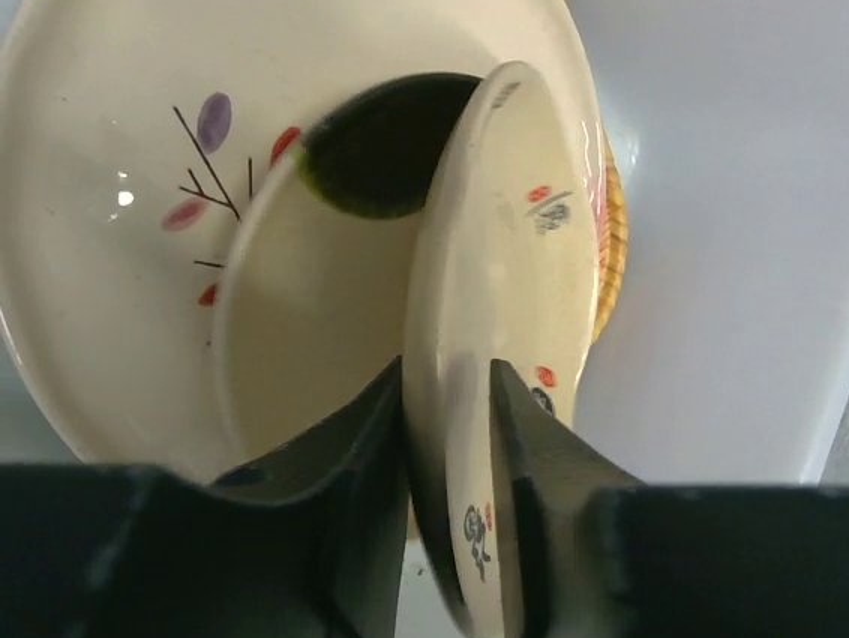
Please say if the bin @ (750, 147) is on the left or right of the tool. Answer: Right.
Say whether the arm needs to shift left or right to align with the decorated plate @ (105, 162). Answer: Left.
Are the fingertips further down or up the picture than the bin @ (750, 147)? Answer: Down.
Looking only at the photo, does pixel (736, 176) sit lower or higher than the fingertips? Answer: Higher.
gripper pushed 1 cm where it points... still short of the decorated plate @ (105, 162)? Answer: Yes.
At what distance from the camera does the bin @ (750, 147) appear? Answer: 26.9 cm.
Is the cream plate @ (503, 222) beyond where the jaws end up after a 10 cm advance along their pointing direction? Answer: No.
